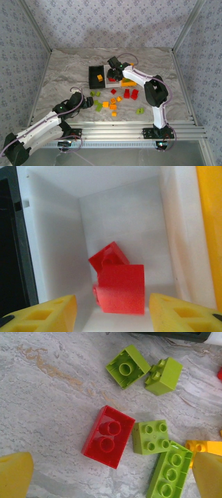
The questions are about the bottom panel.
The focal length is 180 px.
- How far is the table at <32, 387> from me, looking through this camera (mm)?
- Approximately 165 mm.
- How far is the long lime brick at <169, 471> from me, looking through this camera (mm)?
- Approximately 183 mm.
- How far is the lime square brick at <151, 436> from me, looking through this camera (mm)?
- Approximately 172 mm.
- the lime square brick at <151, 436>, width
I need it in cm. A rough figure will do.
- roughly 4 cm
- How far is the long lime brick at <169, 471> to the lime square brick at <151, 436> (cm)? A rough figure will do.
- Close to 5 cm.
